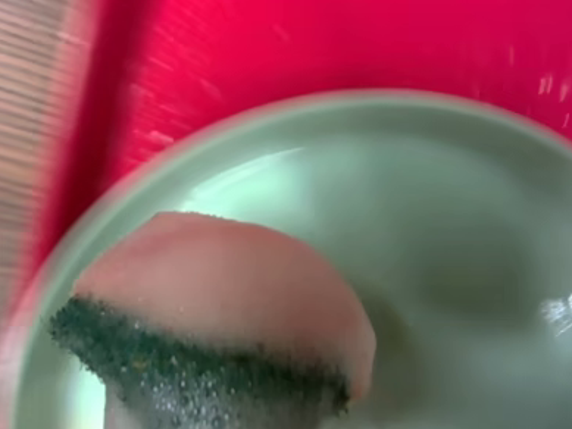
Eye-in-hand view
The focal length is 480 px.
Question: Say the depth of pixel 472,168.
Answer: 13.9 cm

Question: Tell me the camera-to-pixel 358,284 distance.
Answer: 14.2 cm

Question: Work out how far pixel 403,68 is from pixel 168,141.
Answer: 6.7 cm

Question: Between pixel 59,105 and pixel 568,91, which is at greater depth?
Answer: Pixel 568,91

